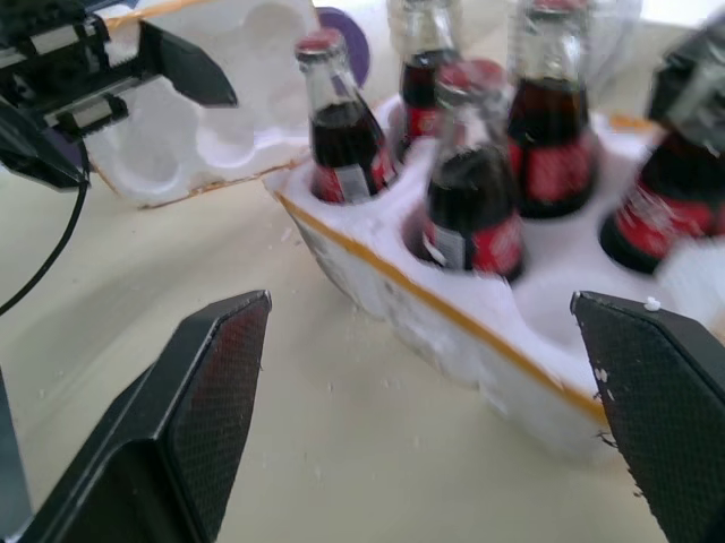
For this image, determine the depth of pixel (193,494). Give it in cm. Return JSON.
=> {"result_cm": 6.0}
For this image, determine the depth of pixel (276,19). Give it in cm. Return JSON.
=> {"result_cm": 40.4}
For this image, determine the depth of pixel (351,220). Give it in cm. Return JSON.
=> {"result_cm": 26.6}
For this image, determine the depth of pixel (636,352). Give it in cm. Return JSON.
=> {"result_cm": 7.7}
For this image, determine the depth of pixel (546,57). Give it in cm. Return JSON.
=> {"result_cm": 23.0}
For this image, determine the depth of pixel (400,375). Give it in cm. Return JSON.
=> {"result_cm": 29.7}
